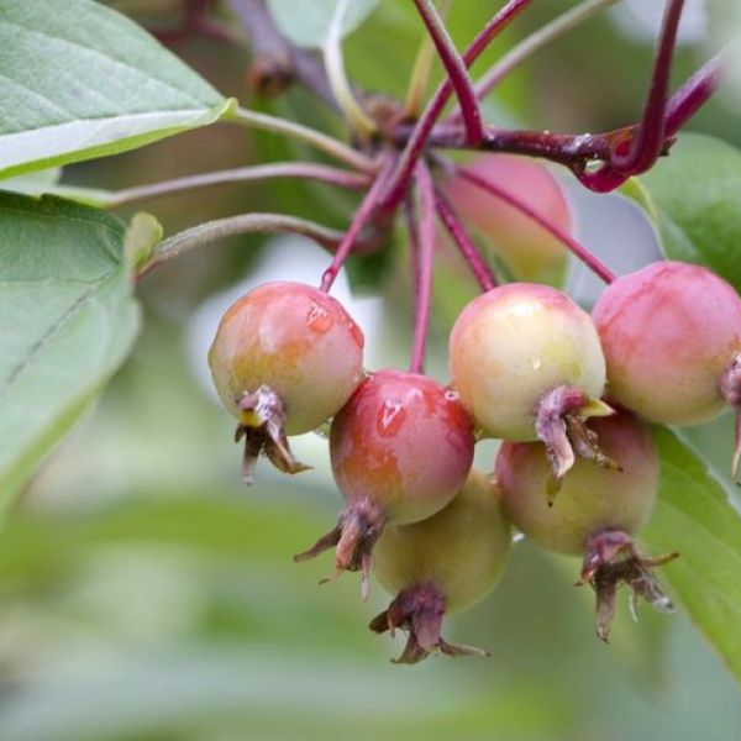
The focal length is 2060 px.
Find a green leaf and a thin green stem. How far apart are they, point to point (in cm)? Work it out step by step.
Green leaf: pixel (730, 225), depth ≈ 22.7 cm
Thin green stem: pixel (237, 177), depth ≈ 22.6 cm
Offset across the image ≈ 5.5 cm
Depth offset = 22.7 - 22.6 = 0.1 cm
Total distance = sqrt(offset across the image^2 + depth offset^2) = sqrt(5.5^2 + 0.1^2) = 5.5 cm
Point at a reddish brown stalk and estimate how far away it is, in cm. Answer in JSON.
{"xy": [424, 266], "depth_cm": 20.9}
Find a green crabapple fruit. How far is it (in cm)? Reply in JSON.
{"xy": [593, 511], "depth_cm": 19.3}
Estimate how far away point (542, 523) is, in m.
0.19
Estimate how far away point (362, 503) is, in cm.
18.6
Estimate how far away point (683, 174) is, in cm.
23.0
